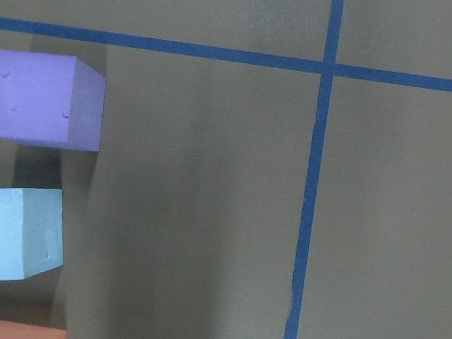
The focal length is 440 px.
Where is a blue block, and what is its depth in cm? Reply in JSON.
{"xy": [7, 233], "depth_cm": 29.8}
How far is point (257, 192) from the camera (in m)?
0.360
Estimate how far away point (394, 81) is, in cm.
36.5
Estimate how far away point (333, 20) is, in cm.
36.7
